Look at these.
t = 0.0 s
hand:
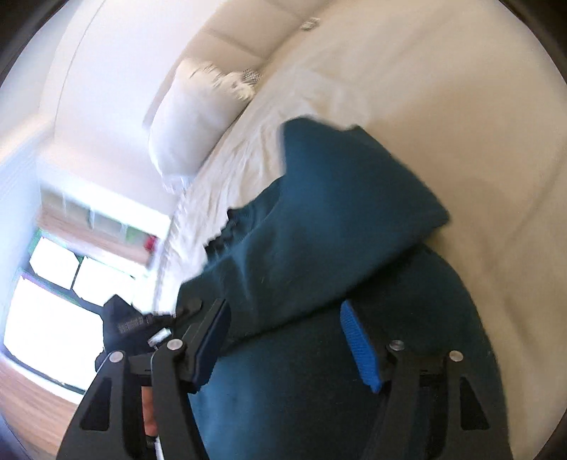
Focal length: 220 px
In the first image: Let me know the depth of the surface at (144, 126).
146.2 centimetres.
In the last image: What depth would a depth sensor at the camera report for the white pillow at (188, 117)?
I'd estimate 86.3 centimetres.
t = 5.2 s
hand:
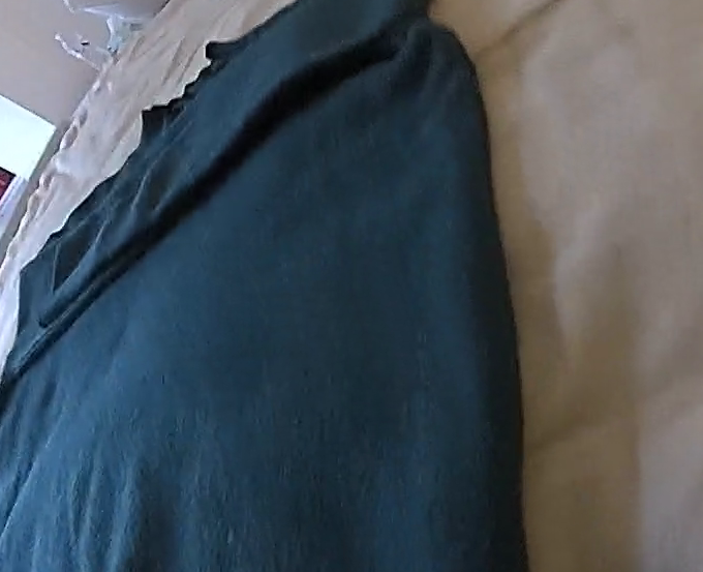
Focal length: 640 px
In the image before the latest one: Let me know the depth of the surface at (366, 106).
Approximately 21.2 centimetres.
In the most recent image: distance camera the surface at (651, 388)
I'd estimate 12.0 centimetres.
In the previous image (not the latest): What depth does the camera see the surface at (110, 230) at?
194.0 centimetres or so.
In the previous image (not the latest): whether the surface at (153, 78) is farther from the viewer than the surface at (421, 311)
Yes
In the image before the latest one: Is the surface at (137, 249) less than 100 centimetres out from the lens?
No
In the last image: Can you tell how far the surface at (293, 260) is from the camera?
That's 24.1 centimetres.
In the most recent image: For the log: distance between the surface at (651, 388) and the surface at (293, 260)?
I get 14.9 centimetres.
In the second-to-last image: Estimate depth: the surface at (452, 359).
Approximately 5.6 centimetres.
